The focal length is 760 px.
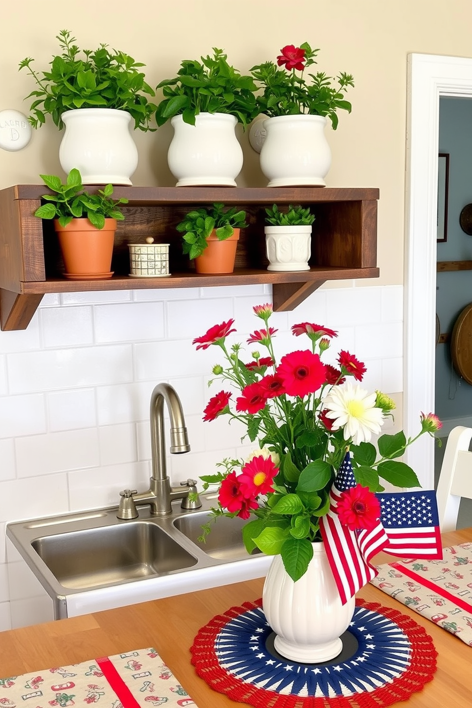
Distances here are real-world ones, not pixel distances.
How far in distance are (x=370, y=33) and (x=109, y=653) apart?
1.80 m

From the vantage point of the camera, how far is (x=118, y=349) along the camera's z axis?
200 centimetres

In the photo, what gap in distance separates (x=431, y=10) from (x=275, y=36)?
0.53 metres

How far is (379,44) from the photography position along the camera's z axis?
2.20 metres

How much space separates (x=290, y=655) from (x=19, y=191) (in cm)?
103

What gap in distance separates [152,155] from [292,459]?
3.61 ft

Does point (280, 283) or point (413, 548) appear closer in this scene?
point (413, 548)

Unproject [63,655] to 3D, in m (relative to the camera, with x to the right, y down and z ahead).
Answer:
(-0.27, 0.48, 1.21)

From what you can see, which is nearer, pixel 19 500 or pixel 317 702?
pixel 317 702

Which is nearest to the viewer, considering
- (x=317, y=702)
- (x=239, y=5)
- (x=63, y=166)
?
(x=317, y=702)

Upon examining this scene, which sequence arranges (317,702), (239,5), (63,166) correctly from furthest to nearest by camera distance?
(239,5), (63,166), (317,702)

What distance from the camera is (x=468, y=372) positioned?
5.30 metres

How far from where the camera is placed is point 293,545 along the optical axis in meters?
1.06

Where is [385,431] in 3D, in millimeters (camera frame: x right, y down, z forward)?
(460, 240, 2355)

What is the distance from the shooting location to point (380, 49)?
220cm

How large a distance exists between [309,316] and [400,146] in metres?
0.58

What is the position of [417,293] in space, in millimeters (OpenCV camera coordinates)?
(561, -186, 2359)

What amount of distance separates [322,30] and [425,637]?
162cm

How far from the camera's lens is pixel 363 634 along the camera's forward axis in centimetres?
123

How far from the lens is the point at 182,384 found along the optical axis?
210 centimetres

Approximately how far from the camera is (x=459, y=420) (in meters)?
5.41

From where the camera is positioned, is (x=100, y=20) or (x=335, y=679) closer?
(x=335, y=679)

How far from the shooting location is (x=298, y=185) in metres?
1.87
